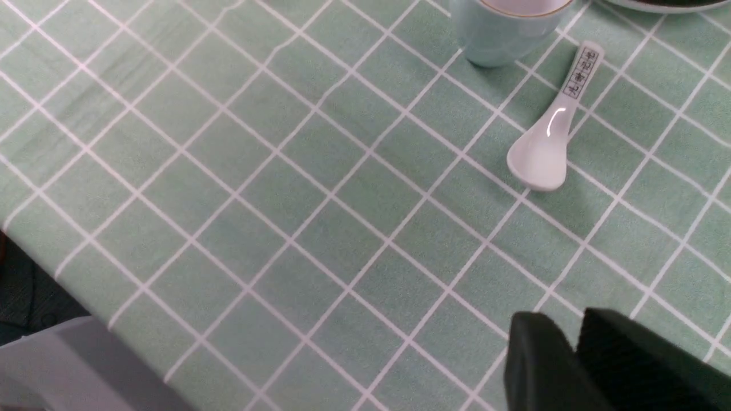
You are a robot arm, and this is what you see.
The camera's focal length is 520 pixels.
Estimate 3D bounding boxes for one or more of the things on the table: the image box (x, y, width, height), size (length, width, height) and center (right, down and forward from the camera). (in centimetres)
1. white ceramic spoon: [507, 42, 97, 149]; [12.2, 3.5, 2.8]; [12.3, -6.1, 33.6] cm

